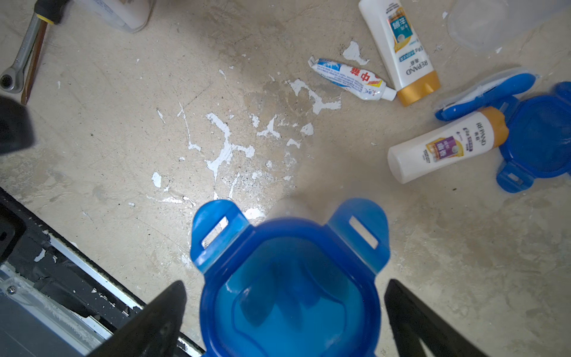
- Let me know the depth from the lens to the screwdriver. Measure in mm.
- 235 mm.
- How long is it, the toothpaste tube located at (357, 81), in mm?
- 92 mm.
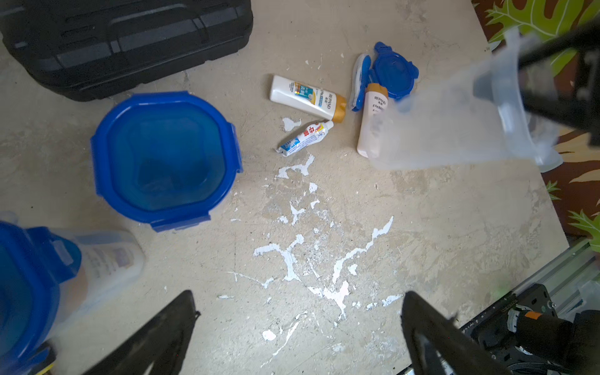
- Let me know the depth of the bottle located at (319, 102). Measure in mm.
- 317 mm.
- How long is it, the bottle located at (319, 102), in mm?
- 117 mm.
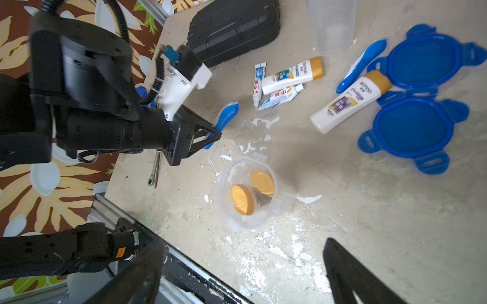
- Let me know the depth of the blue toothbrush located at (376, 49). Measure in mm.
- 287 mm.
